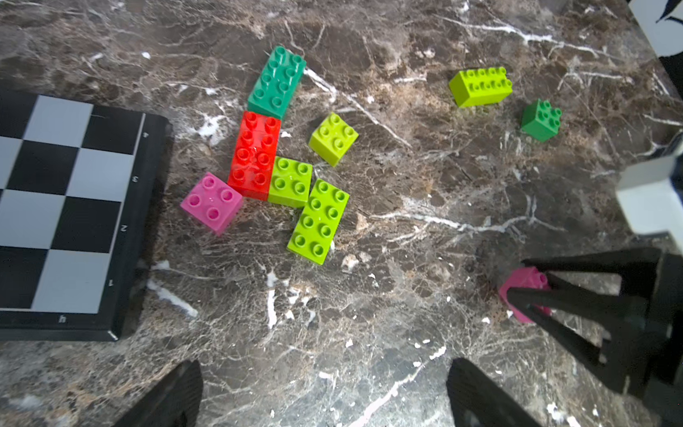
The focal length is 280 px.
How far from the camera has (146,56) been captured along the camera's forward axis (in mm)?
230

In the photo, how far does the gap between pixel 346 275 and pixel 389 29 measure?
272 mm

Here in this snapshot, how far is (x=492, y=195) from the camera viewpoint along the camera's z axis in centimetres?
30.9

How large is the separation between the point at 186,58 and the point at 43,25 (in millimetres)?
111

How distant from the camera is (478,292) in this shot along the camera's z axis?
27.1 centimetres

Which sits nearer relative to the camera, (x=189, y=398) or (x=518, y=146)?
(x=189, y=398)

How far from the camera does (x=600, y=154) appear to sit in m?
0.385

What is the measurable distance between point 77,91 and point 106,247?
0.444 feet

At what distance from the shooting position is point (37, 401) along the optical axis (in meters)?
0.152

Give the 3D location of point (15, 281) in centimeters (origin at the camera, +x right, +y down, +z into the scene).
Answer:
(-18.4, 3.6, 14.2)

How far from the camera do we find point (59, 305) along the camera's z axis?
0.146 meters

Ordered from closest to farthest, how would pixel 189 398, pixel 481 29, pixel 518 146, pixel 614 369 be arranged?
pixel 189 398 → pixel 614 369 → pixel 518 146 → pixel 481 29

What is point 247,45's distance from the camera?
0.870 feet

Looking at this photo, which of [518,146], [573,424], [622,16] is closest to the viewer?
[573,424]

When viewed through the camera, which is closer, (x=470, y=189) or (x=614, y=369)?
(x=614, y=369)

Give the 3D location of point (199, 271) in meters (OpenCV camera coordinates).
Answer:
(-0.106, 0.041, 0.200)

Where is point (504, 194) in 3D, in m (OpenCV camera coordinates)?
(0.175, -0.019, 0.316)

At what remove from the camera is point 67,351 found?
16.3 cm

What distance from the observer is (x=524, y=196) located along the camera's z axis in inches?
12.73

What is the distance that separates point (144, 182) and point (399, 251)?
207mm

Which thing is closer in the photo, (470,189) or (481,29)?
(470,189)

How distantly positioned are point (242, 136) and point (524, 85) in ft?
1.200

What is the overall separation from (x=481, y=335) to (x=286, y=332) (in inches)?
6.88
